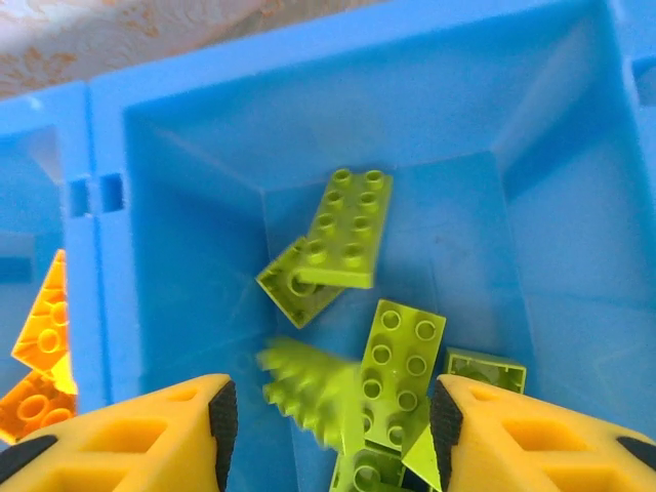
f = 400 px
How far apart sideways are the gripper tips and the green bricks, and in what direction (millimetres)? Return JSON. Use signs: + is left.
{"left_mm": -7}
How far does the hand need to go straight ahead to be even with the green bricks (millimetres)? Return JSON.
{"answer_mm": 96}
